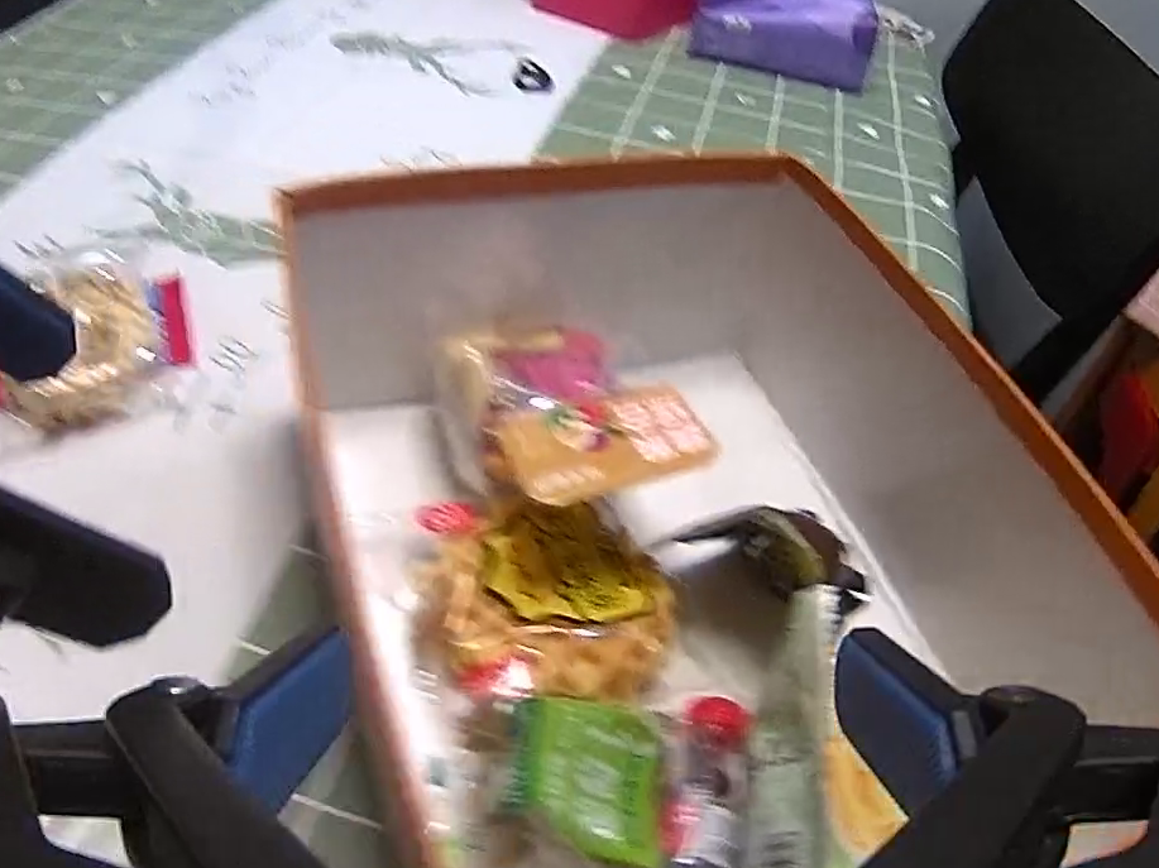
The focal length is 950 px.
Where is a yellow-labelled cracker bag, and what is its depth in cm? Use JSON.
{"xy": [544, 588], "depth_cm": 30.9}
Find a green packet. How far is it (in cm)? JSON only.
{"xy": [588, 777], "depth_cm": 24.7}
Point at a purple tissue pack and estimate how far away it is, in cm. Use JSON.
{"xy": [784, 13], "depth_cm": 70.0}
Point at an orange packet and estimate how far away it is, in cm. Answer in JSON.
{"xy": [613, 442], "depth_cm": 30.9}
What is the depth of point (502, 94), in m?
0.642
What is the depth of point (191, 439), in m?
0.374
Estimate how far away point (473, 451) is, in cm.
33.7
